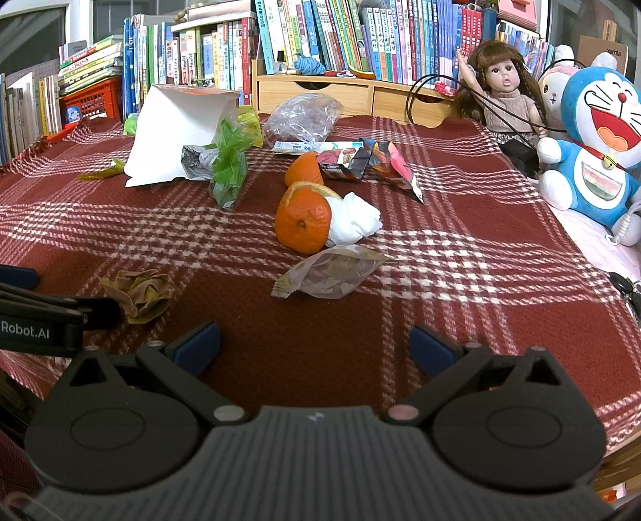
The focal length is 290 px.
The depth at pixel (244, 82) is 565 mm.
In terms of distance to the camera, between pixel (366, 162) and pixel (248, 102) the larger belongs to pixel (248, 102).
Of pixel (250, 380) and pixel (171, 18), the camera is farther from pixel (171, 18).
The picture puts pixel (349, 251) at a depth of 180 mm.
